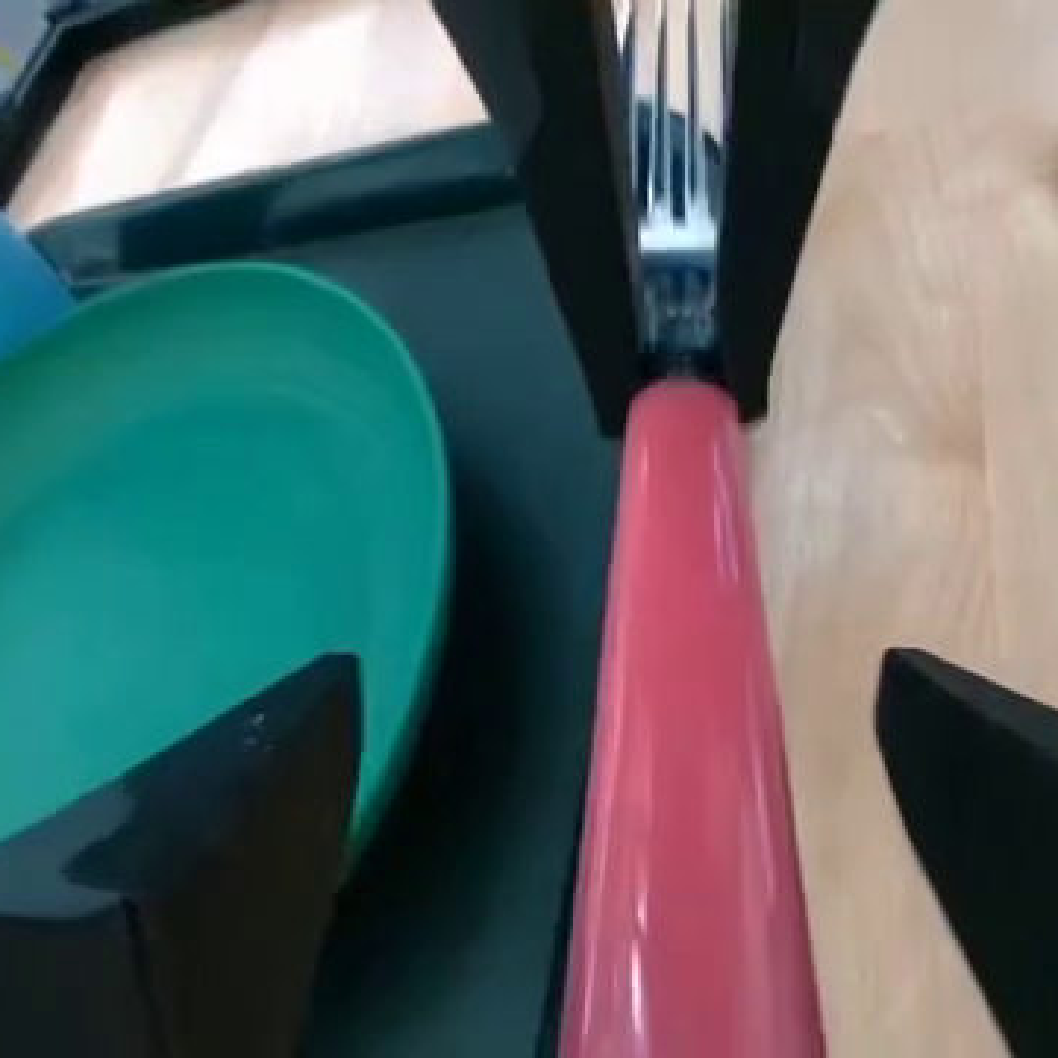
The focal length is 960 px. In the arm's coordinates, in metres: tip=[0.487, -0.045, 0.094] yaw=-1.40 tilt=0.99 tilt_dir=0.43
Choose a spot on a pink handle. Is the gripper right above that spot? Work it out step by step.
Pink handle: pixel (680, 733)
Where the gripper would land: (770, 896)
Gap right in the image ≈ 0.012 m, ignoring height (the point only appears left of the landing spot because of the viewpoint)
Gap up in the image ≈ -0.016 m, ignoring height (the point only appears above the landing spot because of the viewpoint)
Image right, in the arm's axes = (cos(yaw), sin(yaw)) = (cos(-1.40), sin(-1.40)) = (0.170, -0.985)
Image up, in the arm's axes = (-sin(yaw), cos(yaw)) = (0.985, 0.170)
Move = gap right × image right + gap up × image up = 0.012 × (0.170, -0.985) + (-0.016) × (0.985, 0.170) = (-0.014, -0.015) m
New position = tip + move = (0.487, -0.045) + (-0.014, -0.015) = (0.473, -0.060) m
Length of the move = √((-0.014)² + (-0.015)²) = 0.021 m
Lined up (within 0.02 m)? 0.021 ≥ 0.02, so no
